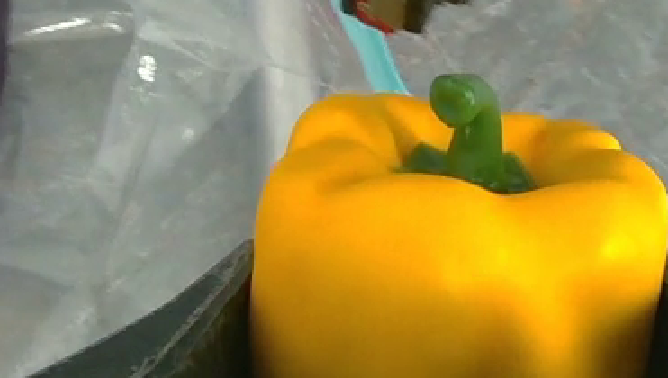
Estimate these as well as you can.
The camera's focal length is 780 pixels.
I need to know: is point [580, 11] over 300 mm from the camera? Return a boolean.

true

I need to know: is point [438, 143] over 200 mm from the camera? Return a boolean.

false

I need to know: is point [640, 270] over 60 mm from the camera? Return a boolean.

true

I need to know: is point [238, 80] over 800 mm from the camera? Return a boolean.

false

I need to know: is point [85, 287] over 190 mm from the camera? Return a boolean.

true

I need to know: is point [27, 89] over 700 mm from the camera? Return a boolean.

false

